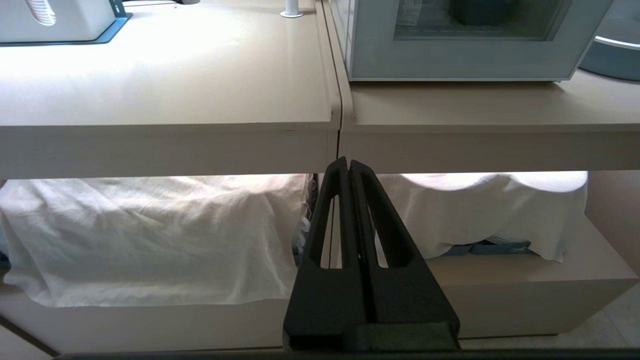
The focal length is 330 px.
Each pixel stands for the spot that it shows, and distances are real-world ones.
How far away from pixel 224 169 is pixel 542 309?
101.0 cm

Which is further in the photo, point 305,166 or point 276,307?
point 276,307

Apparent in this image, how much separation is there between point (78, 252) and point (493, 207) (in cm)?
99.3

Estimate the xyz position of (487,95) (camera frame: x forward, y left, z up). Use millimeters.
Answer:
(523, -270, 143)

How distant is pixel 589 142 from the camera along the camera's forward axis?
49.9 cm

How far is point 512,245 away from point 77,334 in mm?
1217

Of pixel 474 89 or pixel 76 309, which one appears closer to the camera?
pixel 474 89

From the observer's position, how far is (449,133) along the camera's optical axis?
18.59 inches

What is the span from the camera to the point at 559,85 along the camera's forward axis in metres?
0.557

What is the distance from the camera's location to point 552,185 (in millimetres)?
736

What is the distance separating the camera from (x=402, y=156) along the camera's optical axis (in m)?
0.501

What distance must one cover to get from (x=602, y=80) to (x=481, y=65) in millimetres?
255

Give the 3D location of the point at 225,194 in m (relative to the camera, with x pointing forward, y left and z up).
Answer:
(0.749, 0.217, -0.023)

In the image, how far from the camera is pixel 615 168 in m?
0.546

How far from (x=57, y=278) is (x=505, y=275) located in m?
1.116

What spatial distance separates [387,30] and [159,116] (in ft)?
1.135

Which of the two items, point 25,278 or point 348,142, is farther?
point 25,278

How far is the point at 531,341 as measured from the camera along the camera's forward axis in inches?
43.50

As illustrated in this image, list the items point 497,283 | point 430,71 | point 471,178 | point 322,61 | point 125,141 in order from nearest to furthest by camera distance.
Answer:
point 125,141 < point 430,71 < point 322,61 < point 471,178 < point 497,283

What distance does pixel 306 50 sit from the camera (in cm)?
63.5

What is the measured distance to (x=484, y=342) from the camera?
108.7cm

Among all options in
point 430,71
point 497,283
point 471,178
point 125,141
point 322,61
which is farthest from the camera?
point 497,283

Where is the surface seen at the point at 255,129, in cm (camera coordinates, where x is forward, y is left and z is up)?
(45.4, 9.0, 7.6)
